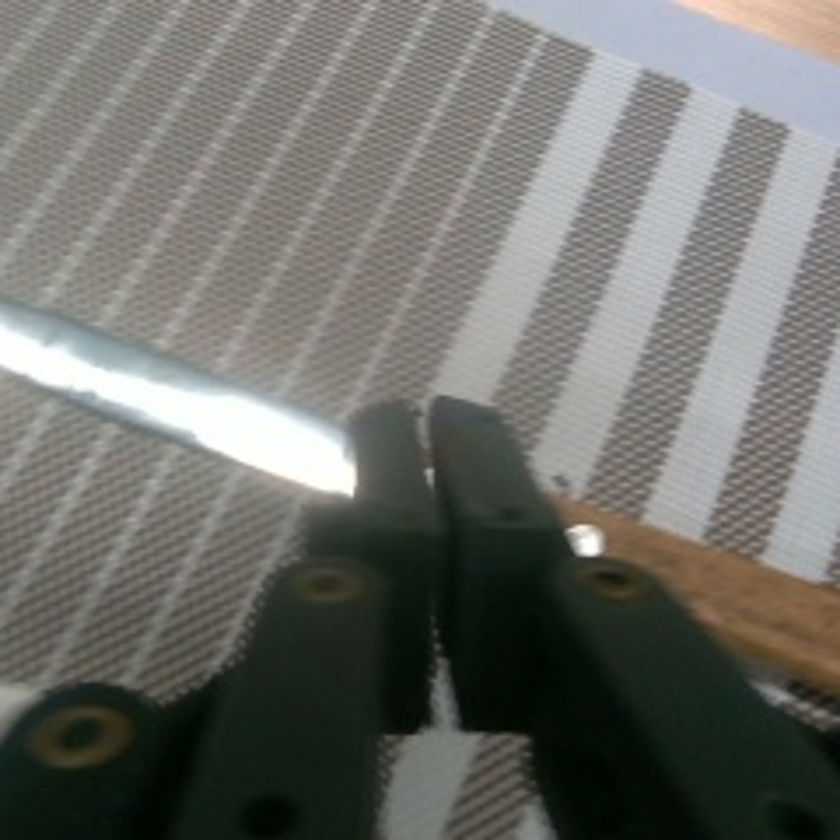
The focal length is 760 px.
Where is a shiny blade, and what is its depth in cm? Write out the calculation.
Pixel: (110, 383)
Opposite edges: (97, 410), (124, 341)
Apparent span = √((124 - 97)² + (410 - 341)²) = 74 px
True span ≈ 1.4 cm
Depth = focal length · true span / apparent span = 760 · 1.4 / 74 = 14.4 cm
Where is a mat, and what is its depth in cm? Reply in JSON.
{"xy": [222, 211], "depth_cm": 15.7}
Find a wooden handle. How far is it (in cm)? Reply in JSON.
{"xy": [775, 617], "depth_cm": 12.3}
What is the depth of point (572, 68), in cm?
16.7
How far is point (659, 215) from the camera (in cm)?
15.7
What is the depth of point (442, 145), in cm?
16.1
